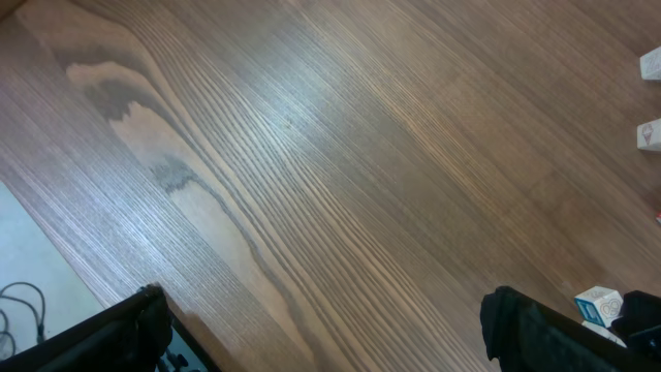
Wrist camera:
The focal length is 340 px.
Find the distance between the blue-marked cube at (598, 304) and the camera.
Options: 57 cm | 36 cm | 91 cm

36 cm

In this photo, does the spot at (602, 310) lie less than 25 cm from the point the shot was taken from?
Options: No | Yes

No

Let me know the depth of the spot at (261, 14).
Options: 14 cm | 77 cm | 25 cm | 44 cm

44 cm

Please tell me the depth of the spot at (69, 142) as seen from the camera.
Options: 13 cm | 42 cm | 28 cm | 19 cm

42 cm

